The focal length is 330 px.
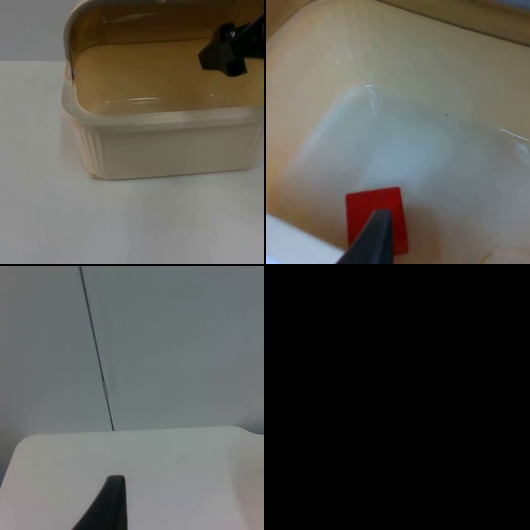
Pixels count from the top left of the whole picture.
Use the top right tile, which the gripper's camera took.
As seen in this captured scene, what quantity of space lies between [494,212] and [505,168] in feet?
0.185

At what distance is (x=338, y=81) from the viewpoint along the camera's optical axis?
417 mm

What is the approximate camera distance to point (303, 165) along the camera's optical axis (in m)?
0.384

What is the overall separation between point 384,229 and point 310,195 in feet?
0.934

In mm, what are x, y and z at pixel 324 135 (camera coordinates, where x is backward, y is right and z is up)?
(-406, -89, -4)

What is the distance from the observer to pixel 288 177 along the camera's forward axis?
37.5cm

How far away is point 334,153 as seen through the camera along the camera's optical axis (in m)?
0.394

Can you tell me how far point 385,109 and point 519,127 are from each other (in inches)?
6.43

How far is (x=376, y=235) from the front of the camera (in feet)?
0.305

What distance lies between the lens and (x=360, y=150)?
1.299 ft

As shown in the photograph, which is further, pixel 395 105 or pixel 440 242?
pixel 395 105

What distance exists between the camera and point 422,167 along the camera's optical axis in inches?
15.10

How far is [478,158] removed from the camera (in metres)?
0.389

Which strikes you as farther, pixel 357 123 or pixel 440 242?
pixel 357 123

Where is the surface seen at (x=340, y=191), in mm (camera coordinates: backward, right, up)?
(-367, -63, -65)

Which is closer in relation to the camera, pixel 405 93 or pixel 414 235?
pixel 414 235

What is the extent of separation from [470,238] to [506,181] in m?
0.079
